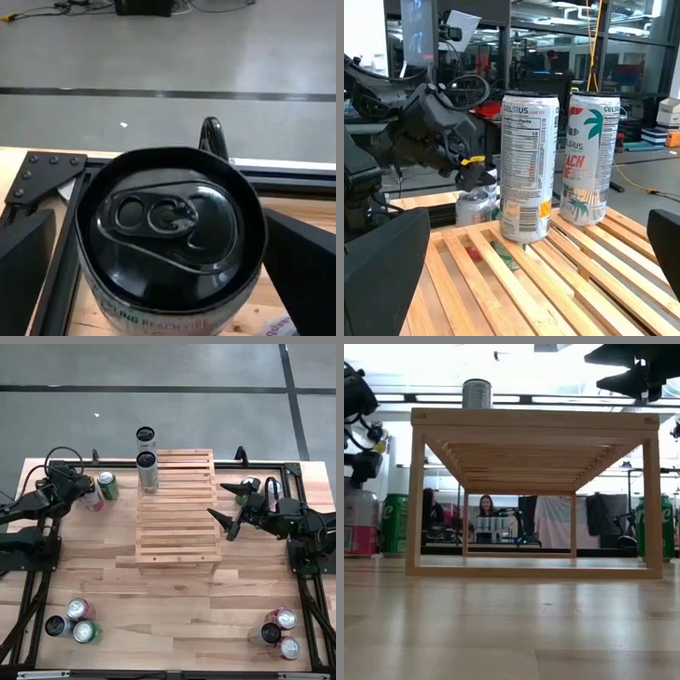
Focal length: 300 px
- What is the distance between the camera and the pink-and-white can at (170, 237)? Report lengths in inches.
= 3.2
